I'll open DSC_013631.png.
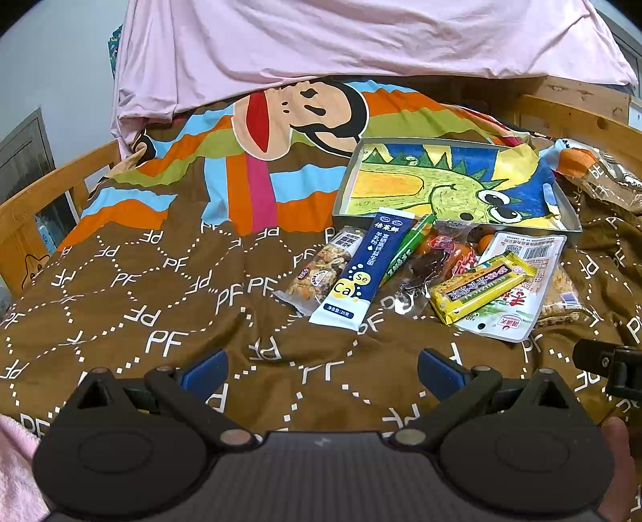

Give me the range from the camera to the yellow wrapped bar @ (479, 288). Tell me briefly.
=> It's about 25.5 cm away.
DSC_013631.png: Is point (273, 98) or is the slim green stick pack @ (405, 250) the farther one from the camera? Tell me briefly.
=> Point (273, 98).
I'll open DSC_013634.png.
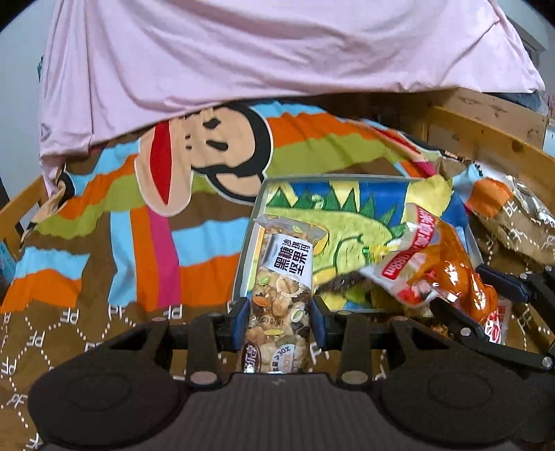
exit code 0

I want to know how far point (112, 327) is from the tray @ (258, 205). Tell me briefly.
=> It comes to 30.9 cm.
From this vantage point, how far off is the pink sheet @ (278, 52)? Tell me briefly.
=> Looks like 48.6 cm.
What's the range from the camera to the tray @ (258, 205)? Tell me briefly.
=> The tray @ (258, 205) sits about 44.5 cm away.
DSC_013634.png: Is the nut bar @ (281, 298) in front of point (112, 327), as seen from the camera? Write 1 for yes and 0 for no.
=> 1
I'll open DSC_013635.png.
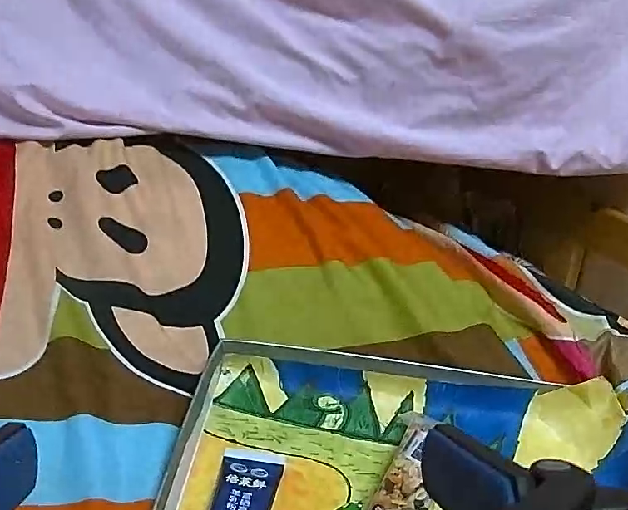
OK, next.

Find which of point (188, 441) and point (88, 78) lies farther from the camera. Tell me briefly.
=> Point (88, 78) sits farther back.
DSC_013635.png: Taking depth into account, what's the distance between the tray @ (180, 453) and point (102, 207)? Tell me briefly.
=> Roughly 24.7 cm.
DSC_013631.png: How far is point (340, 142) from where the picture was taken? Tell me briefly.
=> The depth is 53.6 cm.
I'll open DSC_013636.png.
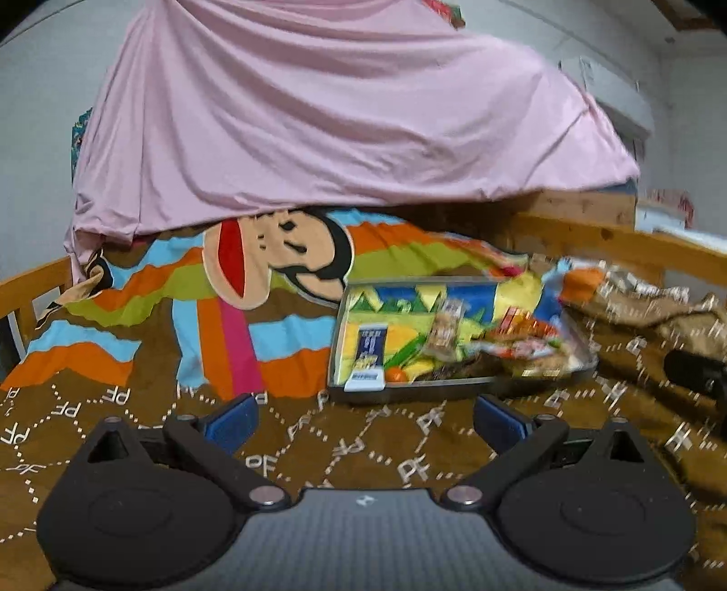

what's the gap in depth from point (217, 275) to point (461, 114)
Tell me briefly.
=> About 14.0 cm.
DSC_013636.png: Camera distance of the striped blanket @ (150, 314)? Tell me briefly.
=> The striped blanket @ (150, 314) sits about 45.8 cm away.
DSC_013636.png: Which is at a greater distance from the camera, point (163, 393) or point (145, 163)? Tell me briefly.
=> Point (145, 163) is more distant.
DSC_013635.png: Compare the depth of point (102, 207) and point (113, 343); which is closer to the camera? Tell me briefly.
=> Point (113, 343) is nearer the lens.
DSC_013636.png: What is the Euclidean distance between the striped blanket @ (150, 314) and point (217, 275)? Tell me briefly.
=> ~13.6 cm
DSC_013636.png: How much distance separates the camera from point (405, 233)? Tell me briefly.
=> Approximately 69.6 cm.
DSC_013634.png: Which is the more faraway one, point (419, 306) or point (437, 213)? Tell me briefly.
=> My answer is point (437, 213).
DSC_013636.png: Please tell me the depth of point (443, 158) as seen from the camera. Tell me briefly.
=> It's about 70.9 cm away.
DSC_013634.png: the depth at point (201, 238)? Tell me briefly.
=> Point (201, 238) sits about 40.7 cm away.
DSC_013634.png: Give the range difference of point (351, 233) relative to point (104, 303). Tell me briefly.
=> 10.5 cm behind.
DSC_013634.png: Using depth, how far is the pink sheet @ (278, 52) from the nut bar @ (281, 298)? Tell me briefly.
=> I'd say 58.3 cm.
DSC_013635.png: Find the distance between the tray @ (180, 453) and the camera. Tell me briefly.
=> I'd say 40.4 cm.
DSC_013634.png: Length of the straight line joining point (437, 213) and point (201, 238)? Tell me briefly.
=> Just about 41.5 cm.
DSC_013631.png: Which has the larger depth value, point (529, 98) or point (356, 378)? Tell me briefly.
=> That would be point (529, 98).
